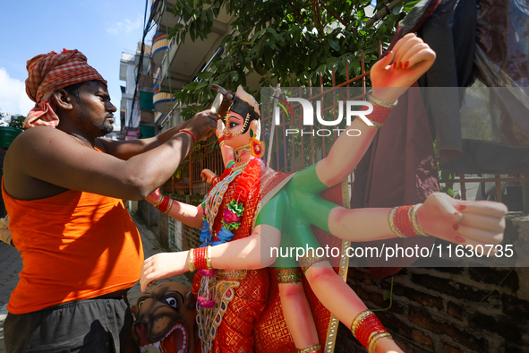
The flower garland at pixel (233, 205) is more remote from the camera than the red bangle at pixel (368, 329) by 13.1 in.
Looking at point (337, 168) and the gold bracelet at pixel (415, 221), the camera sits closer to the gold bracelet at pixel (415, 221).
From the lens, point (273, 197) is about 40.8 in away.
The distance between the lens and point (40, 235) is 39.3 in.
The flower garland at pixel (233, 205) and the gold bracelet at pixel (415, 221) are 24.1 in apart.
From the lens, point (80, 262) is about 40.4 in away.
